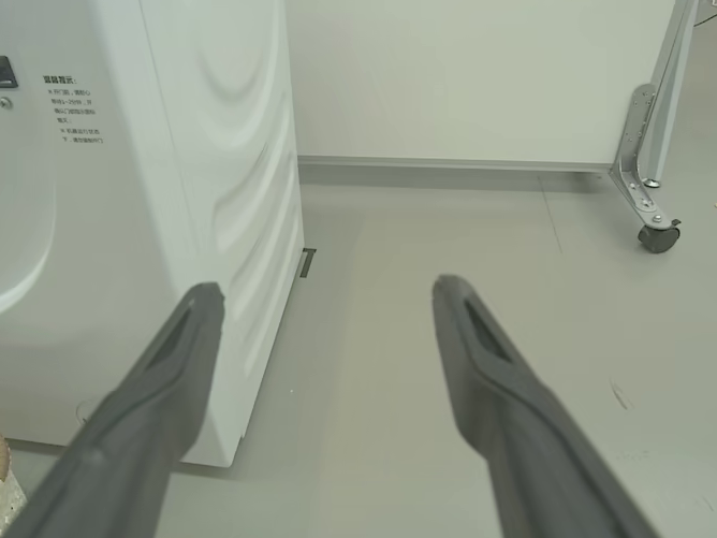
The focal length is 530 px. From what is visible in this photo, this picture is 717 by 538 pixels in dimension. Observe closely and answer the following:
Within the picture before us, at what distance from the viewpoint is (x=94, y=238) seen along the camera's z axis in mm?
401

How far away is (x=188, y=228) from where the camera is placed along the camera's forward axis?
438 mm

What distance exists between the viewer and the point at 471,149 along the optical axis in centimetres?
102.3

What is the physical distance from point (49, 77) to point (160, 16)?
0.288ft

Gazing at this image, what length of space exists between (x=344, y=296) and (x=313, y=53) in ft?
1.43

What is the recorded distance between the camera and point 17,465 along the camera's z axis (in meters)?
0.64

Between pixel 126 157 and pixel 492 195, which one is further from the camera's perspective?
pixel 492 195

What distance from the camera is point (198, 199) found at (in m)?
0.45

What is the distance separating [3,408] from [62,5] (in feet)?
1.60

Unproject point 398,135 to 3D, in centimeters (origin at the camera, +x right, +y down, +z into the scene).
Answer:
(8.1, -25.6, 101.0)

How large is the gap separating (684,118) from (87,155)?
1411 millimetres

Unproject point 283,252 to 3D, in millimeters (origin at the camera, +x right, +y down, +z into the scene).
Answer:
(-108, -23, 782)

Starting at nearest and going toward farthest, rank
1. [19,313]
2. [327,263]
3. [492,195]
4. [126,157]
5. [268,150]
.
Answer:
[126,157] → [19,313] → [268,150] → [327,263] → [492,195]

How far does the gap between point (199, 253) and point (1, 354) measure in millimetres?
246

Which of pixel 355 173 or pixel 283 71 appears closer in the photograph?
pixel 283 71

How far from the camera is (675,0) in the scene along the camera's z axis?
84.1 cm

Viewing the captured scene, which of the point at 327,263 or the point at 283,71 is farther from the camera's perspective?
the point at 327,263

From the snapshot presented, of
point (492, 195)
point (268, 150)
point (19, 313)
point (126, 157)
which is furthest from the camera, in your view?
point (492, 195)

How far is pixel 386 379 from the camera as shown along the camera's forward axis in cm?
73.0

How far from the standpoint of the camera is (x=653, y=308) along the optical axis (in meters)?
0.83

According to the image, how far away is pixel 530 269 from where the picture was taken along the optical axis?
90.2 cm

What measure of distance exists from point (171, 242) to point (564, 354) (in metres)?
0.58

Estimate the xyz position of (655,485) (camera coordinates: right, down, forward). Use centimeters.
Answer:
(33.5, 24.4, 62.5)
